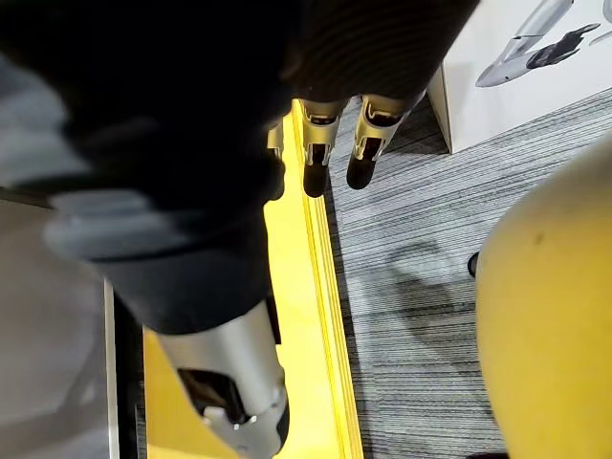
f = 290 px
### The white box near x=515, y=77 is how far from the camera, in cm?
36.5 centimeters

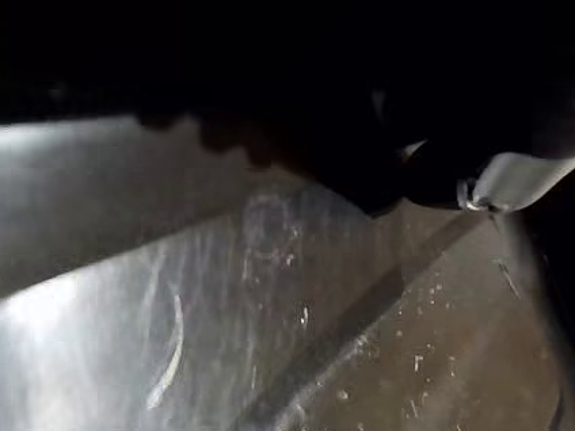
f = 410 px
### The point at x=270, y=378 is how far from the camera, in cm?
7.0 centimeters

